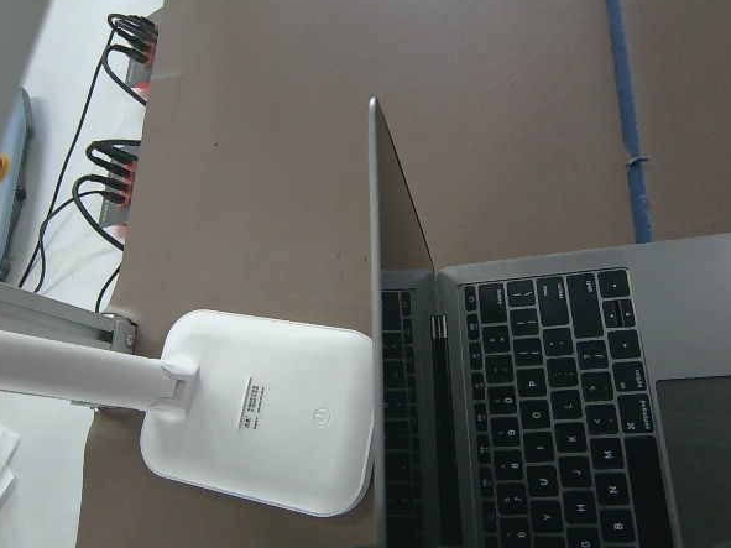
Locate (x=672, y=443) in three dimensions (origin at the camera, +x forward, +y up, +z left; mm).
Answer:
(325, -96, -174)

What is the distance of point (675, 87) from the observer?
0.390m

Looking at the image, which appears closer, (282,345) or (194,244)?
(282,345)

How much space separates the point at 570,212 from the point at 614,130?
6.6 cm

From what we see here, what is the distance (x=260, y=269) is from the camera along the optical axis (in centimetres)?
44.6

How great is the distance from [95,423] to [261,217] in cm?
20.7

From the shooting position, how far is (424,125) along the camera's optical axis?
17.32 inches

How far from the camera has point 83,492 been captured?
0.436 m

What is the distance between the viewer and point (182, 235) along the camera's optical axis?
1.569 feet

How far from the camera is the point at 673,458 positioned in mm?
322

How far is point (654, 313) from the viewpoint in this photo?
347 mm

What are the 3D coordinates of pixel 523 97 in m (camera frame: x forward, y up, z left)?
(0.422, 0.130, -0.116)

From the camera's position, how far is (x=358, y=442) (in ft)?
1.217

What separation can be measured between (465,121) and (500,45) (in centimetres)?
6.9

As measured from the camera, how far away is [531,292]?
1.219 ft

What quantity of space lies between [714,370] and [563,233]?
12.1 cm

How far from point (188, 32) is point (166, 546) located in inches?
17.48

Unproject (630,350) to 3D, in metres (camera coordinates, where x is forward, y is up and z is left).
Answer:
(0.345, -0.046, -0.159)

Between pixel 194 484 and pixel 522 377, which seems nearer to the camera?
pixel 522 377

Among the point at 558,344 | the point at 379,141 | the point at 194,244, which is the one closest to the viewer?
the point at 379,141

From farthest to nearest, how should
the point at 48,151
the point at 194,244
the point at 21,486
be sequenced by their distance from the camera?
1. the point at 48,151
2. the point at 21,486
3. the point at 194,244

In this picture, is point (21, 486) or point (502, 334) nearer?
point (502, 334)

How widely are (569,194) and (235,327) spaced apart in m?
0.254
